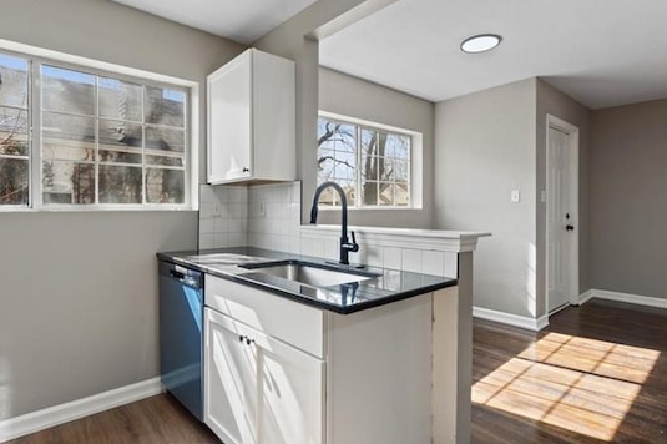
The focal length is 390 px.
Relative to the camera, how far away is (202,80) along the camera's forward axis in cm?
266

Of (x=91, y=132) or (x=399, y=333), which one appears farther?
(x=91, y=132)

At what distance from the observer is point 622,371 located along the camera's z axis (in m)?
2.80

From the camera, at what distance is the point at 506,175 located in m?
3.90

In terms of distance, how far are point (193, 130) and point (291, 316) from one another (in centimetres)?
179

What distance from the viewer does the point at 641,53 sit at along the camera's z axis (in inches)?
123

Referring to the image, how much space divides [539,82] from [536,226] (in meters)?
1.35

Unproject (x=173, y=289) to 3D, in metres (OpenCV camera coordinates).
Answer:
(-0.92, 0.39, 2.28)

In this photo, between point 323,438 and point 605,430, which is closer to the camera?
point 323,438

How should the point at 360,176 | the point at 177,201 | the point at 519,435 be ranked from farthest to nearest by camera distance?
the point at 360,176
the point at 177,201
the point at 519,435

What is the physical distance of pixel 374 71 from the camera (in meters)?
3.60

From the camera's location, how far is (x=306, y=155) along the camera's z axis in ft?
8.01

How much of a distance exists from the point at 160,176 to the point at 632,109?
17.1ft

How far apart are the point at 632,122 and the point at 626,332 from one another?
2.55 meters

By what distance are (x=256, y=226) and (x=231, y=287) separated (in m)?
1.12

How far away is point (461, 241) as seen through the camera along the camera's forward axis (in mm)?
1569

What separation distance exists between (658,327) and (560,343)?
1278 mm

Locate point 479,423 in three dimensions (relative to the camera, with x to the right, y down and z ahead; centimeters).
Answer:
(78, 107, 214)

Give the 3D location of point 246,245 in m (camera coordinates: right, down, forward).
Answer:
(-0.65, 0.17, 2.92)

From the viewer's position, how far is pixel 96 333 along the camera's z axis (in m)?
2.28

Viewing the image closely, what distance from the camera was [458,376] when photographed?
5.38 ft

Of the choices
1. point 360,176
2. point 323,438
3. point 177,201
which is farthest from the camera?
point 360,176

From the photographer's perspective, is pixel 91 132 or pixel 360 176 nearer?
pixel 91 132
